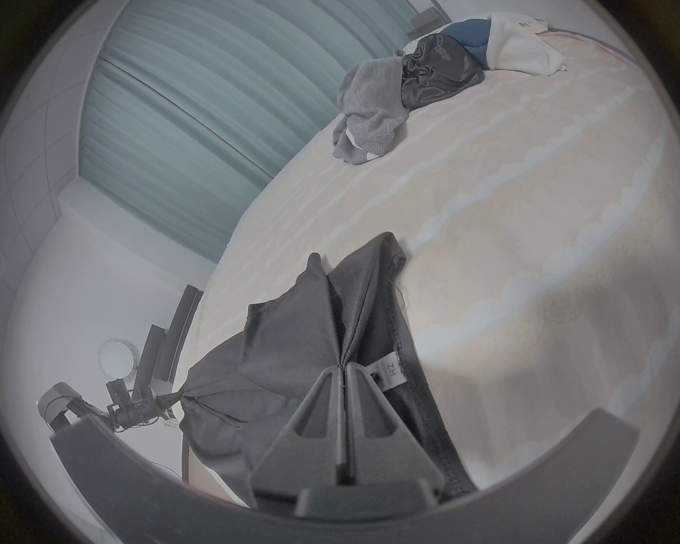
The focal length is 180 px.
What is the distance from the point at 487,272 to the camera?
0.090m

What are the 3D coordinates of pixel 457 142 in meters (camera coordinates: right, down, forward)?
(0.126, -0.138, 0.150)

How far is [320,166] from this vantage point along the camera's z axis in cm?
42.8

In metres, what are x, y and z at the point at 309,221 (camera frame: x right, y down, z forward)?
(-0.050, -0.083, 0.296)

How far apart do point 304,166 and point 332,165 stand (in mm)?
263

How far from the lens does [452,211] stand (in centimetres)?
12.4

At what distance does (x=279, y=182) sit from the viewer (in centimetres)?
80.8

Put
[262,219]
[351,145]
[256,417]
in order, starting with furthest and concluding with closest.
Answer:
[262,219] > [351,145] > [256,417]

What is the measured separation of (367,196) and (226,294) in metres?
0.486

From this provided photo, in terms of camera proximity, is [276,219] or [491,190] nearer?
[491,190]

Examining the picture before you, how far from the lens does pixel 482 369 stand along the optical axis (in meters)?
0.072

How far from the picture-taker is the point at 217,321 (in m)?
0.433

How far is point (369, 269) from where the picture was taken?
0.126 meters

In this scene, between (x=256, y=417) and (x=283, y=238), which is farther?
(x=283, y=238)

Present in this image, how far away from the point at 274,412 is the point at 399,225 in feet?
0.690

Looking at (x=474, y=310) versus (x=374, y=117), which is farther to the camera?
(x=374, y=117)

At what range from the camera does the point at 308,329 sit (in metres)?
0.153

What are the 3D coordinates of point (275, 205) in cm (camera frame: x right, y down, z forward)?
(-20.9, -21.6, 56.2)

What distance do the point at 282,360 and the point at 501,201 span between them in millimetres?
219

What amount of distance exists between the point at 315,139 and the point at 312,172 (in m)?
0.566

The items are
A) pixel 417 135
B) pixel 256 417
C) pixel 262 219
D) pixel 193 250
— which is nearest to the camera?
pixel 256 417

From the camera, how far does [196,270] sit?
6.739 ft

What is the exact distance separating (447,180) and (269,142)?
4.872 ft
